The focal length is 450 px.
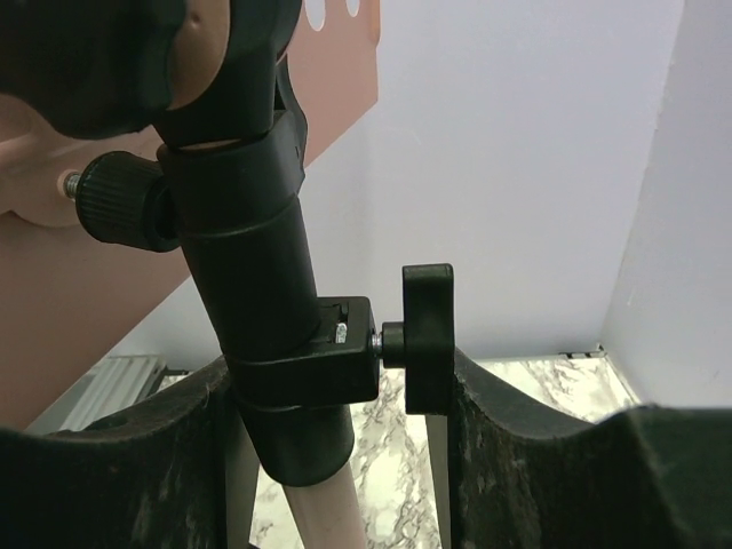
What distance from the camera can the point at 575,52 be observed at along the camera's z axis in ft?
1.691

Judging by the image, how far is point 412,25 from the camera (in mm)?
499

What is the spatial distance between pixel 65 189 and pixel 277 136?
0.179 ft

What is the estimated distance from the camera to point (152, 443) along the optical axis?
0.202 feet

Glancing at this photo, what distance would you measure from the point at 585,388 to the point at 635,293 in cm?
15.5

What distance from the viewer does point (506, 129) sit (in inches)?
22.09

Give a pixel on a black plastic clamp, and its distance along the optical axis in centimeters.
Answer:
(268, 333), 9.3 centimeters

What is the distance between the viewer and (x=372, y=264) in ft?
2.171

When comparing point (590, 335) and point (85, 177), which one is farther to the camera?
point (590, 335)

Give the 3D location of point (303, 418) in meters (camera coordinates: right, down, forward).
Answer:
(-0.015, 0.032, 0.102)

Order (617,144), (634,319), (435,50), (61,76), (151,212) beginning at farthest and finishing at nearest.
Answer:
(634,319)
(617,144)
(435,50)
(151,212)
(61,76)

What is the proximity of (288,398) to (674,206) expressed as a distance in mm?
607

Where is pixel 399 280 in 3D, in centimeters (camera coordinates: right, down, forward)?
(4.5, 0.4, 67.7)

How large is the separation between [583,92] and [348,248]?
36.1 centimetres

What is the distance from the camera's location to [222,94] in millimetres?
71

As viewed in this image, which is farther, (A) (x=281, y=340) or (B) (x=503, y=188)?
(B) (x=503, y=188)

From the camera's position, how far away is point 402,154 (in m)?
0.577

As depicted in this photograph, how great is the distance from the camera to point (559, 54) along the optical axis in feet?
1.693
